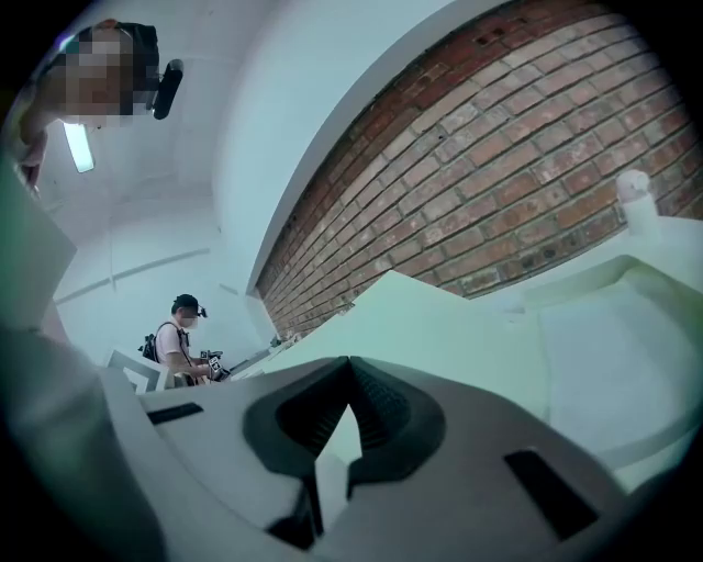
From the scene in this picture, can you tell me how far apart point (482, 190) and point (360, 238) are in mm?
422

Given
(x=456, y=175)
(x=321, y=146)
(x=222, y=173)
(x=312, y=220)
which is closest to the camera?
(x=456, y=175)

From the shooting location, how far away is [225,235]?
1.590 meters

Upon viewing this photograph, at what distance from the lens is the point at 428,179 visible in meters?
0.403

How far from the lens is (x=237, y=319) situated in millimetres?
1528

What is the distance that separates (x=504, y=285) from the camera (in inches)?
13.61

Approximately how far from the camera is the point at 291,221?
893 millimetres

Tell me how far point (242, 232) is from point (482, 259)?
1.465 meters

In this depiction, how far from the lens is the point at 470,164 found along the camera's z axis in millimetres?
321

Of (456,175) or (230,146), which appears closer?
(456,175)

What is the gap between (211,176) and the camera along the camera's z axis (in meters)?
1.675

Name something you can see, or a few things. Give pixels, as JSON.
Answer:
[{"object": "person", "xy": [177, 340]}]

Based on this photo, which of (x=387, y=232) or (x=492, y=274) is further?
(x=387, y=232)

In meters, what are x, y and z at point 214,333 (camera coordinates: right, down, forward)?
(-1.404, 0.584, 1.365)

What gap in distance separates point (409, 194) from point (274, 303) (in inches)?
56.86

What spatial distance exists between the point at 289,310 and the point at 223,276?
3.477 ft

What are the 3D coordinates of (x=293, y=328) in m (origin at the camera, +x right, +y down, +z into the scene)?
(-0.486, 0.439, 1.309)

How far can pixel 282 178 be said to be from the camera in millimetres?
608
